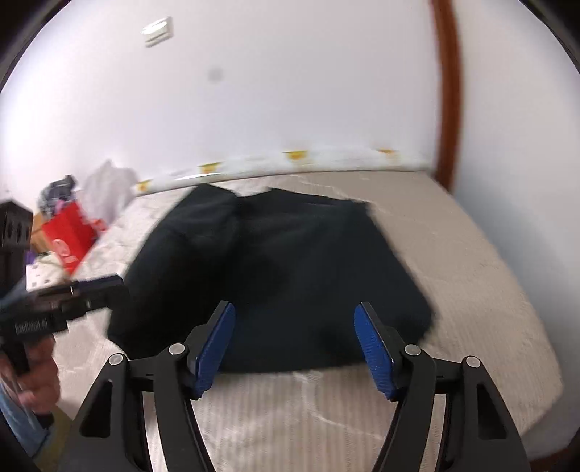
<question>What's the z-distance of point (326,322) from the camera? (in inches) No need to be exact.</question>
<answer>10 in.</answer>
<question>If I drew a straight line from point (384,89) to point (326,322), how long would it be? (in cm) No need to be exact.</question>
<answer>61 cm.</answer>
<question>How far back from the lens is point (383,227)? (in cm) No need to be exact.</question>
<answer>39 cm.</answer>
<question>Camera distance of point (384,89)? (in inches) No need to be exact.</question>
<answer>19 in.</answer>
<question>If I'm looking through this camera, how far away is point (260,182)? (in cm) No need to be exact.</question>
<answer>56 cm.</answer>
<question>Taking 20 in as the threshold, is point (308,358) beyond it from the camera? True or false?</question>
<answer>False.</answer>
